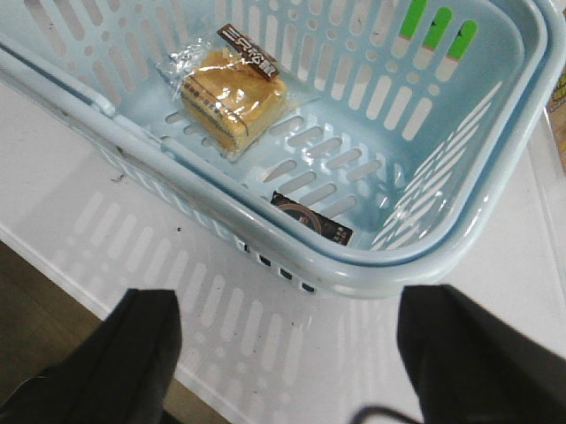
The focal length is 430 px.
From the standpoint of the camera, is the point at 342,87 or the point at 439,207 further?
the point at 342,87

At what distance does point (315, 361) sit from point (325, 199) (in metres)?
0.14

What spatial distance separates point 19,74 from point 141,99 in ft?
0.67

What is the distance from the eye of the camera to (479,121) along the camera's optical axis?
0.26 m

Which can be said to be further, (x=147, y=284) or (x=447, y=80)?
(x=147, y=284)

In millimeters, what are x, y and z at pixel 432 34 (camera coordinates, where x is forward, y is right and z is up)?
(311, 107, 119)

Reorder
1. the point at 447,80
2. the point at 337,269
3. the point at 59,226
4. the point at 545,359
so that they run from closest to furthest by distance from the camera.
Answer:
1. the point at 545,359
2. the point at 337,269
3. the point at 447,80
4. the point at 59,226

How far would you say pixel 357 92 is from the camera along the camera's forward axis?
15.48 inches

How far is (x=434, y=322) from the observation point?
0.308 ft

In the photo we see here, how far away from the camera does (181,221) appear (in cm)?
38.7

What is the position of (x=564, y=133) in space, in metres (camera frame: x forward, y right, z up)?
(0.422, 0.273, 0.065)

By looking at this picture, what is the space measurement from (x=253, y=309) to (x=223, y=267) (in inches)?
1.74

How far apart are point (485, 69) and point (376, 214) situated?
150 mm

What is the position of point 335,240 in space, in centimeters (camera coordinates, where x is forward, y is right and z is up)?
(35.3, 4.5, -3.2)

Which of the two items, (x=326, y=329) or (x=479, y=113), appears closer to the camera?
(x=479, y=113)

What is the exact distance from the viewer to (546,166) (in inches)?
16.88

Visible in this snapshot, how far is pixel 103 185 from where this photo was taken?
39.9 cm

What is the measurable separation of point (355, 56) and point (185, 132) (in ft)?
0.57

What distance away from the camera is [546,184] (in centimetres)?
42.1

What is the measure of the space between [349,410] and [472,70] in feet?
0.86

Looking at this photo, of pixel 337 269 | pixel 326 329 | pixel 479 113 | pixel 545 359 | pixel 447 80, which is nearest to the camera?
pixel 545 359

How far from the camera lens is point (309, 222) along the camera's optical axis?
35.7 centimetres

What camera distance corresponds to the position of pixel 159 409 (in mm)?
93
